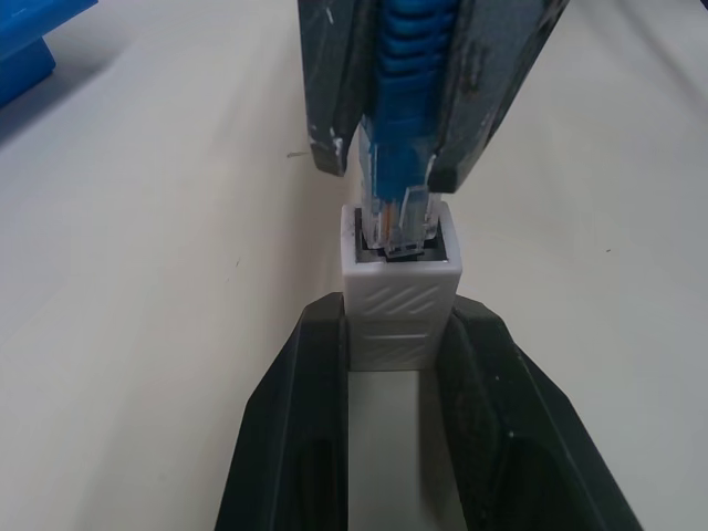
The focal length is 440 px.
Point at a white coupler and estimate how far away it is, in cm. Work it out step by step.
Pixel: (398, 303)
Opposite edges: (344, 288), (457, 286)
Span in the image = √((457 - 344)² + (288 - 286)²) = 113 px
Real span ≈ 1.9 cm
Distance = focal length · real span / span in the image = 440 · 1.9 / 113 = 7.4 cm
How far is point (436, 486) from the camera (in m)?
0.084
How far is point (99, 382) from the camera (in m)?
0.100
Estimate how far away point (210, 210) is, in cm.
13.5
